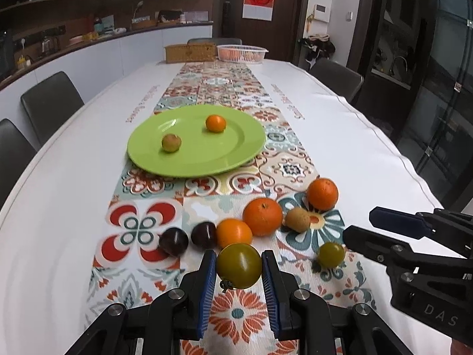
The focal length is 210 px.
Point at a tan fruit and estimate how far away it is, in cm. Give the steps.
Position in the image: (297, 218)
Endpoints: (293, 229), (304, 209)
Size in the image = sqrt((304 - 293)^2 + (229 - 209)^2) = 23 px
Actual size: about 2.4 cm
Depth = focal length * actual size / size in the image = 210 * 2.4 / 23 = 21.9 cm
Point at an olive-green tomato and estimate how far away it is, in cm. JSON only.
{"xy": [240, 260], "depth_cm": 10.9}
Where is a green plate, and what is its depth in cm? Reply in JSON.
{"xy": [204, 153], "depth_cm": 29.1}
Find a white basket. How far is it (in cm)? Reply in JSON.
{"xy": [228, 52], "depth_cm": 79.0}
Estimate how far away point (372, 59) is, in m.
1.25
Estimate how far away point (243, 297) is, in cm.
16.8
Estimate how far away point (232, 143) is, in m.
0.31
